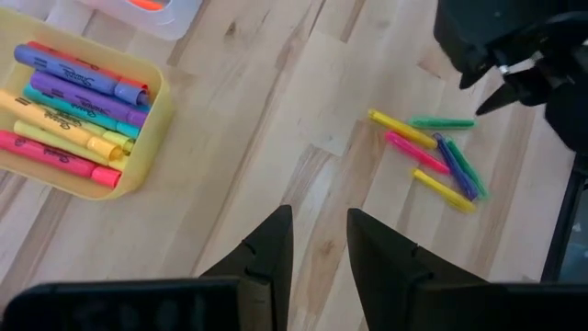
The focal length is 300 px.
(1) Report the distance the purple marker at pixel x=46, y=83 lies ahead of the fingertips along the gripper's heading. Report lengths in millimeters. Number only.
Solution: 190
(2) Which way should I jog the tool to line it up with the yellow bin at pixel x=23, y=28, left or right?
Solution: left
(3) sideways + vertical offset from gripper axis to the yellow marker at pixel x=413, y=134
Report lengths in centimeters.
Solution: right: 12.3, down: 2.4
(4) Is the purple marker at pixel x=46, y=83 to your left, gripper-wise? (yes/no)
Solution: yes
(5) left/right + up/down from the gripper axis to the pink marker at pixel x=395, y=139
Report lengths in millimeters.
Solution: right: 102, down: 29
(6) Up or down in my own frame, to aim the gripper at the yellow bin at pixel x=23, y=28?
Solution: up
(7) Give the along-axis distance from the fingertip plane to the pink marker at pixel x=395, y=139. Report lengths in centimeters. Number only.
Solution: 23.3
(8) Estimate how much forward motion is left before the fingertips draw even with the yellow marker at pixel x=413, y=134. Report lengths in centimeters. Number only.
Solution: 23.6
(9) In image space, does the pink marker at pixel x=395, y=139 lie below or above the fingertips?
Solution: above
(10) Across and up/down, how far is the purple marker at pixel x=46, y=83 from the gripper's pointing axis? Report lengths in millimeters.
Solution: left: 246, up: 36
